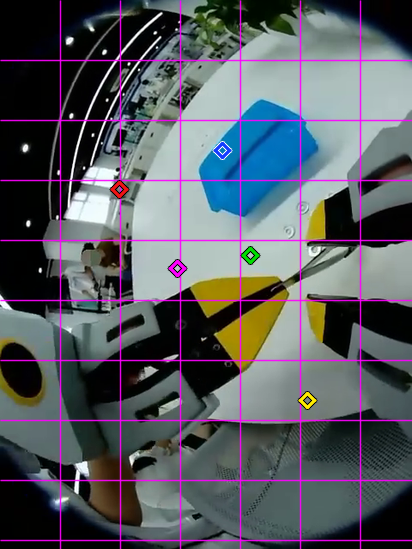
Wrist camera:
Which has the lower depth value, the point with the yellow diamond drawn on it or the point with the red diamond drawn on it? point with the yellow diamond drawn on it
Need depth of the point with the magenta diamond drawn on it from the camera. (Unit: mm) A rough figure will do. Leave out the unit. 418
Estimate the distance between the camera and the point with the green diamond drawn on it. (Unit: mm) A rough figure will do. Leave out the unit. 245
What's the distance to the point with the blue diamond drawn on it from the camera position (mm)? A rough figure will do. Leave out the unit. 252
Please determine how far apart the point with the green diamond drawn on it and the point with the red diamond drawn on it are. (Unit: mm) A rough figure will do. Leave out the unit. 2851
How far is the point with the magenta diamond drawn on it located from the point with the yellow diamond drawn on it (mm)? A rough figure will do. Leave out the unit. 367
